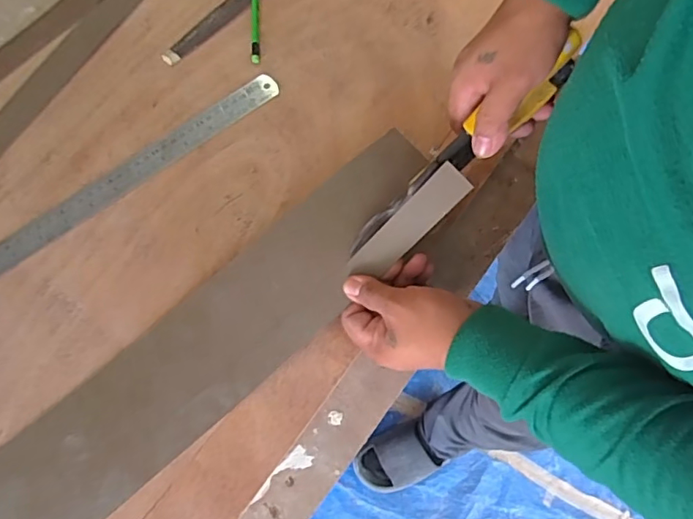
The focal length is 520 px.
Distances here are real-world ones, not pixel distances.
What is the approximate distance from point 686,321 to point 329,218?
282 mm

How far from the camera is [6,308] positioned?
0.46 meters

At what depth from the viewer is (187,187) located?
1.606ft

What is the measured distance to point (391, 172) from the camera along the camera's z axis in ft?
1.54

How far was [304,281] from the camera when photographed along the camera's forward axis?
0.46 metres

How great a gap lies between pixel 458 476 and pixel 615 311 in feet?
3.08

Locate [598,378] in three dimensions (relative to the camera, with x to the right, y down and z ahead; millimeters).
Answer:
(161, 76, 332)

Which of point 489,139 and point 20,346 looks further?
point 20,346

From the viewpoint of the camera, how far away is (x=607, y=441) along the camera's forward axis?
12.34 inches

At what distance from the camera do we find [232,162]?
0.50 meters

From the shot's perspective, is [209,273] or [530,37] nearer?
[530,37]

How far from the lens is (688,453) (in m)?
0.29

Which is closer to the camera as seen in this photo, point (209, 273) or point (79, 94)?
point (209, 273)

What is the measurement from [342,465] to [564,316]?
0.864 feet

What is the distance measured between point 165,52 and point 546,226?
1.321ft

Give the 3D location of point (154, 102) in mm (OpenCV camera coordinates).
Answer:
(-187, -153, 513)

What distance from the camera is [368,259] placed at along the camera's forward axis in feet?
1.45

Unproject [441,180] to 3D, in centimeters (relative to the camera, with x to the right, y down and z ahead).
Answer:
(7.4, -6.1, 40.7)

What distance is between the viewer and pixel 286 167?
49.9 centimetres

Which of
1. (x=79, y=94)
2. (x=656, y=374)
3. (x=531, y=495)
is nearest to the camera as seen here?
(x=656, y=374)

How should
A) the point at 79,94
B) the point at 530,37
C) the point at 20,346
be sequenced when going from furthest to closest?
the point at 79,94
the point at 20,346
the point at 530,37

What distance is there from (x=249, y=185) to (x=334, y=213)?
9.0 centimetres

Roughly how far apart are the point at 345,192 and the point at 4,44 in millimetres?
378
